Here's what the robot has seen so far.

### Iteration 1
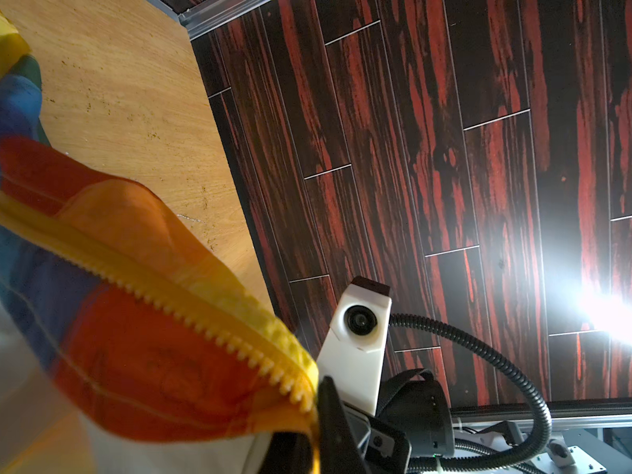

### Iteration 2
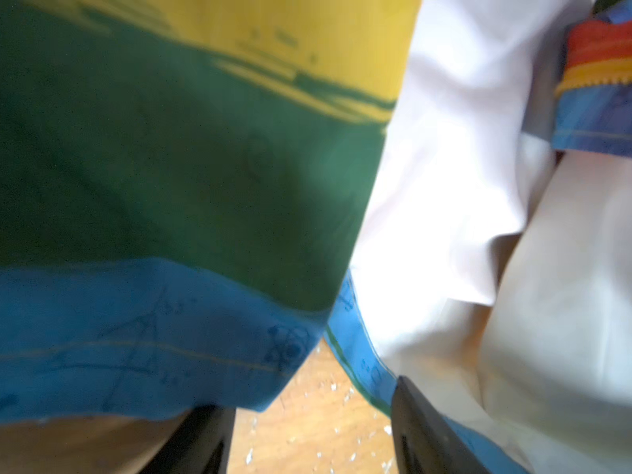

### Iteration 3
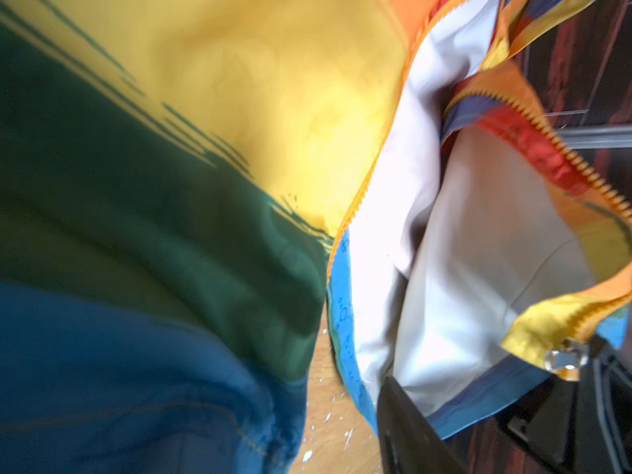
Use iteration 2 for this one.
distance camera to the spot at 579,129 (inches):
4.3
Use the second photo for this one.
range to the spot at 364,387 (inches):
5.4
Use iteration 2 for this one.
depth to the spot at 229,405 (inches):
3.4
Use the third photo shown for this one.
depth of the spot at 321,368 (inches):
5.6
